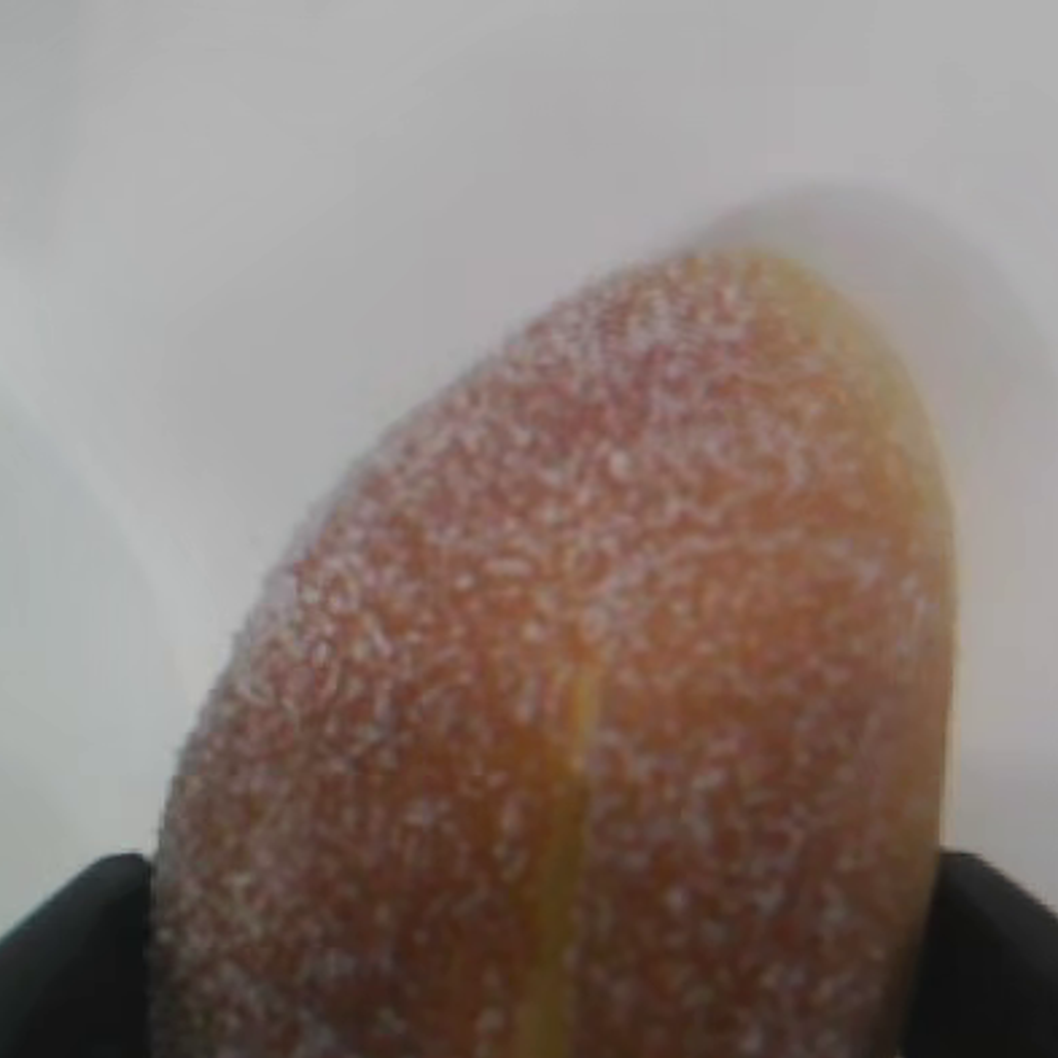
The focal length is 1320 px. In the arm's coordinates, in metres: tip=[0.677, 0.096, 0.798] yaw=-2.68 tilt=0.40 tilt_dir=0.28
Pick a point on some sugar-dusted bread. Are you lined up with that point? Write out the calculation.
Sugar-dusted bread: at (563, 811)
Where the gripper would land: (537, 950)
Offset right in the image ≈ 0.011 m
Offset up in the image ≈ 0.027 m
Image right, in the arm's axes = (cos(yaw), sin(yaw)) = (cos(-2.68), sin(-2.68)) = (-0.895, -0.445)
Image up, in the arm's axes = (-sin(yaw), cos(yaw)) = (0.445, -0.895)
Move = offset right · image right + offset up · image up = 0.011 · (-0.895, -0.445) + 0.027 · (0.445, -0.895) = (0.002, -0.029) m
Goal = tip + move = (0.677, 0.096) + (0.002, -0.029) = (0.679, 0.067) m
Distance to move = √(0.002² + (-0.029)²) = 0.029 m
Lined up (within 0.02 m)? 0.029 ≥ 0.02, so no
